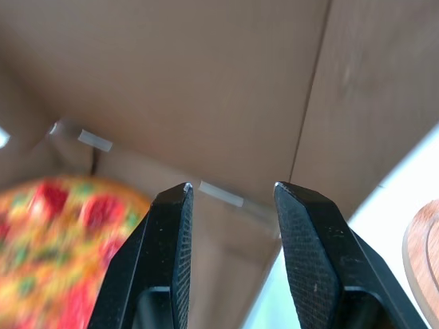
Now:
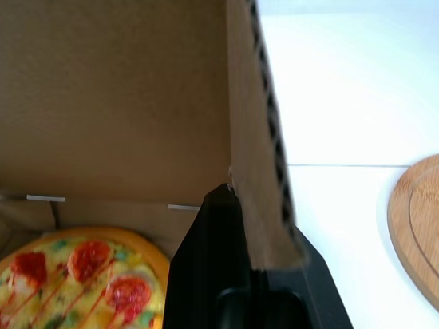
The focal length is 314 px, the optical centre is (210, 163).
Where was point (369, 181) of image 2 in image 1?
[390, 205]
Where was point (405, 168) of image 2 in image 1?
[430, 200]
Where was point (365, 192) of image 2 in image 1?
[383, 214]
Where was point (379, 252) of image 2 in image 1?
hidden
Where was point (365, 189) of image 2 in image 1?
[384, 211]
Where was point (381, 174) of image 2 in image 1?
[403, 201]
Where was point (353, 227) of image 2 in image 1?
hidden
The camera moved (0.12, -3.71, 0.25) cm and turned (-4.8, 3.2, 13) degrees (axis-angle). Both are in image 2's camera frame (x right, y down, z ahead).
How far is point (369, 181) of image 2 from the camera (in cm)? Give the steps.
Same point in image 1: (390, 205)
Lens distortion: small
With the camera's turn undone = (390, 205) rotated by (4.8, -3.2, -13) degrees = (369, 140)
Shift in y = 140 - 181 = -41 px
Pixels from centre = 140 - 163 = -23 px
Depth = (focal length · move down - pixels from centre · move ahead) / shift = (314 · (-3.71) - (-23) · 0.25) / (-41) = (-1164.94 - (-5.75)) / (-41) = -1159.19 / (-41) = 28.3 cm
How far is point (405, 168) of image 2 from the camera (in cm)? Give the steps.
Same point in image 1: (430, 200)
Lens distortion: small
With the camera's turn undone = (430, 200) rotated by (4.8, -3.2, -13) degrees = (405, 126)
Shift in y = 126 - 168 = -42 px
Pixels from centre = 126 - 163 = -37 px
Depth = (focal length · move down - pixels from centre · move ahead) / shift = (314 · (-3.71) - (-37) · 0.25) / (-42) = (-1164.94 - (-9.25)) / (-42) = -1155.69 / (-42) = 27.5 cm
